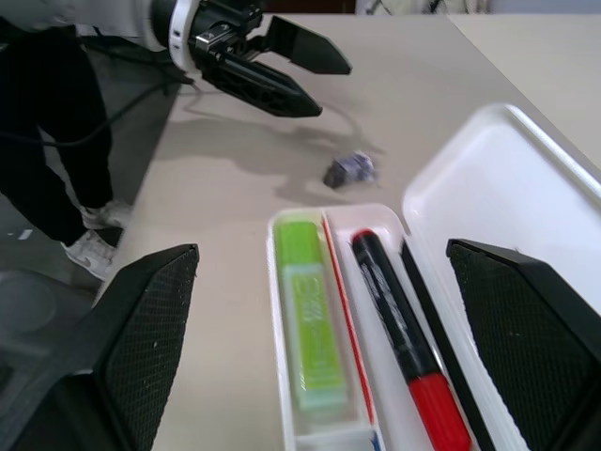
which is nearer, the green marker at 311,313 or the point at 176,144 the green marker at 311,313
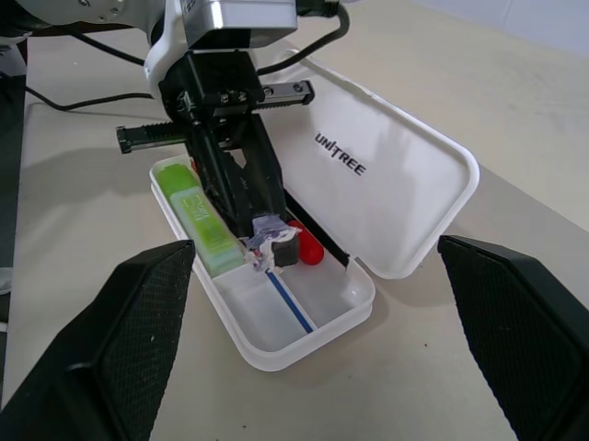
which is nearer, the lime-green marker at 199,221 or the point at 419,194 the point at 419,194
